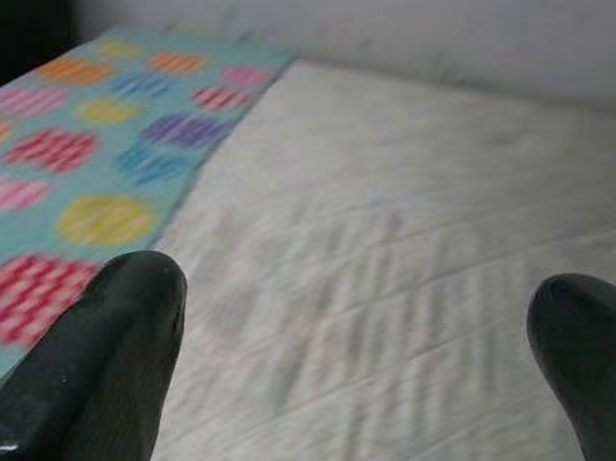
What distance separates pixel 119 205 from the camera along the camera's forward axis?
819mm

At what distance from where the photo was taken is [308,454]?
498 mm

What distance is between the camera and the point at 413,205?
893 millimetres

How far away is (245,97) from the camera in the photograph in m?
1.209

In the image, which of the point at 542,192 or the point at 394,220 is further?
the point at 542,192

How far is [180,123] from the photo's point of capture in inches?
42.12

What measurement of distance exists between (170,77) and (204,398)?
896 millimetres

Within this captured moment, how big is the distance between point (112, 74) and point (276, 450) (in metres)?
0.992

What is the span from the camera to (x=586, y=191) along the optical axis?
3.282ft

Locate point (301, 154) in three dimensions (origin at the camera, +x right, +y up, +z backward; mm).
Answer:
(-12, 136, -1010)

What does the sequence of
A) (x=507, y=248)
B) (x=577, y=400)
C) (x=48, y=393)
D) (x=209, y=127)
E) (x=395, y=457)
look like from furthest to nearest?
(x=209, y=127) > (x=507, y=248) > (x=395, y=457) > (x=577, y=400) > (x=48, y=393)

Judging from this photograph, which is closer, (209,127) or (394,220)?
(394,220)

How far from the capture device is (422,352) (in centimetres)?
61.9

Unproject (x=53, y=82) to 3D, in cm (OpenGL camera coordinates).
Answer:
(-51.8, 30.1, -116.3)

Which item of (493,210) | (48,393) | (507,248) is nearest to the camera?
(48,393)

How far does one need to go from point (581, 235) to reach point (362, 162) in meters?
0.385

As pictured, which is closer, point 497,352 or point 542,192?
point 497,352

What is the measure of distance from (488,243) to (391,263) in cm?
17.1

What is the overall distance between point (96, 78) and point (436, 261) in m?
0.850

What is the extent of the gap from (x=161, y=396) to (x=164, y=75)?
4.127 ft

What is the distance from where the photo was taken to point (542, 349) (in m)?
0.096

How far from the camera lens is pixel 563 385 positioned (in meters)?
0.089

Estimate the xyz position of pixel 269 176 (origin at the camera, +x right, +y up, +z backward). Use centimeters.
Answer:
(-6.3, 8.9, -93.2)
